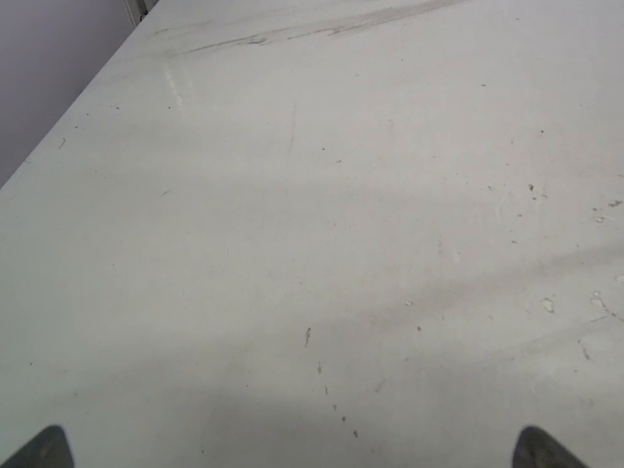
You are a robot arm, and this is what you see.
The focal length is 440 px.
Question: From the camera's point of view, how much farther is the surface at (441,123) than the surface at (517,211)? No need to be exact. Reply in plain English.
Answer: The range offset of the surface at (441,123) beyond the surface at (517,211) is 43 mm.

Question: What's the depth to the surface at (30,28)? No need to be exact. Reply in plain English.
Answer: The range from the camera to the surface at (30,28) is 302 mm.

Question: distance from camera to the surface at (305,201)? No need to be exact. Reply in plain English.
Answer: The picture puts the surface at (305,201) at a depth of 229 mm.

